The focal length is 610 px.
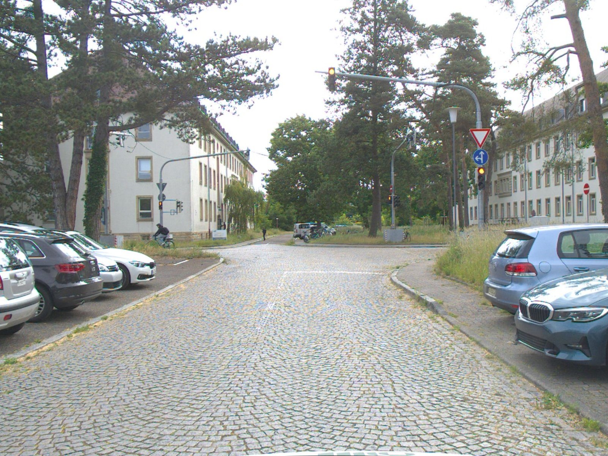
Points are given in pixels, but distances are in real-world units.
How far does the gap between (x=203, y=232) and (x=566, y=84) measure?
42.3m

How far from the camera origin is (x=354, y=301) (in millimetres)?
12549

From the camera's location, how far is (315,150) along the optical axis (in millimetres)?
63414

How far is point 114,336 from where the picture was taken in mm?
9166

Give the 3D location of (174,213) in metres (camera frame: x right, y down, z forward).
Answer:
(-11.86, -1.24, 56.94)

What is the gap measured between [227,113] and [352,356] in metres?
22.0

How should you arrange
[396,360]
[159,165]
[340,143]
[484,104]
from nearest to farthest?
[396,360]
[484,104]
[340,143]
[159,165]

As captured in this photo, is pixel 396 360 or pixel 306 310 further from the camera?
pixel 306 310

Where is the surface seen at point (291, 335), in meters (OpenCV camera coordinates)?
(-0.18, 1.44, 8.66)

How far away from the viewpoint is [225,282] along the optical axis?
17467mm

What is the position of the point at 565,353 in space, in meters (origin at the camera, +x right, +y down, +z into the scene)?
(2.58, 1.19, 5.95)

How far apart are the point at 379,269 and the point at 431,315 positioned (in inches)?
433

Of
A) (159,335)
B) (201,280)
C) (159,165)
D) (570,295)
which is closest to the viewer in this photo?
(570,295)

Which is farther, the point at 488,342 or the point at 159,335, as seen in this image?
the point at 159,335

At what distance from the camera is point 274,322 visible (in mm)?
9807

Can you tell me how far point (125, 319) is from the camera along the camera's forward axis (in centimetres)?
1108

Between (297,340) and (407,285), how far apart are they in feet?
23.5

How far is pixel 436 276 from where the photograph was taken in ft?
55.7

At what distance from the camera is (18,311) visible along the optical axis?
8382 millimetres

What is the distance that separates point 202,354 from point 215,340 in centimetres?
94

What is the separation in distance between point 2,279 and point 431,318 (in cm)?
658

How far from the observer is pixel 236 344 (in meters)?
8.08

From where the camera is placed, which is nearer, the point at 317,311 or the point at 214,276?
the point at 317,311
